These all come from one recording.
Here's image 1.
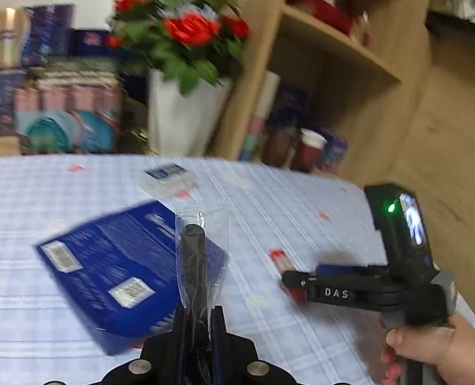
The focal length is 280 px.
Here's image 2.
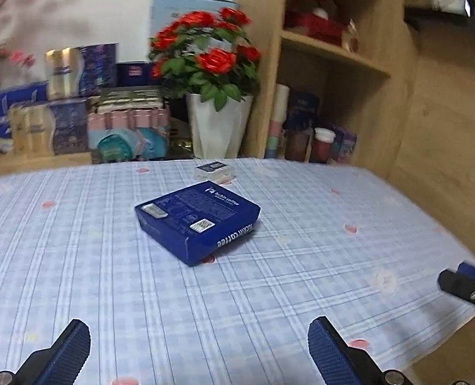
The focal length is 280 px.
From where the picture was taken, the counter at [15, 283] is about 25.6 centimeters away.
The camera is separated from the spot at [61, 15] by 69.0 centimeters.
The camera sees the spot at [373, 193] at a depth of 70.3 centimeters.
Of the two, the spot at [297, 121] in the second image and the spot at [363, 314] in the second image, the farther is the spot at [297, 121] in the second image.
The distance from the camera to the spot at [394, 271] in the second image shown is 40.6 centimeters.
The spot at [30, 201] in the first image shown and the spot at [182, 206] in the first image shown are 21.9 centimeters apart.
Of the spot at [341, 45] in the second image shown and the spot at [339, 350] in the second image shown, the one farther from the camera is the spot at [341, 45] in the second image shown.
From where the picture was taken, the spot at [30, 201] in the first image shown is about 30.4 centimeters away.
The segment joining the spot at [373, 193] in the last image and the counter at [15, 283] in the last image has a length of 79.1 centimeters.
